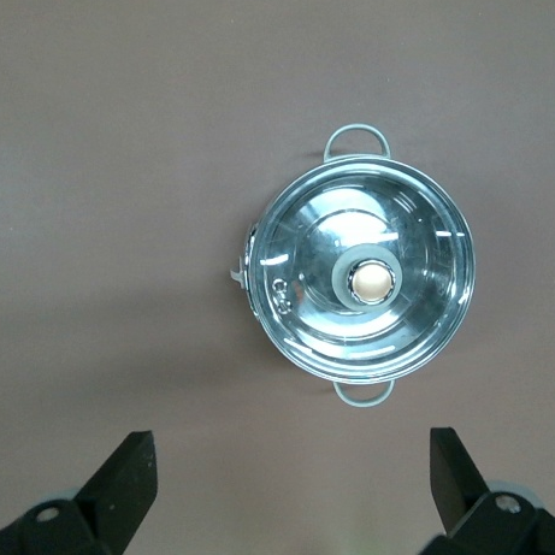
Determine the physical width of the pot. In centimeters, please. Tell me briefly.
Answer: Edge to edge, the pot spans 24.3 cm.
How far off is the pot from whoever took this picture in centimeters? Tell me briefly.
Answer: The estimated depth of the pot from the camera is 44.1 cm.
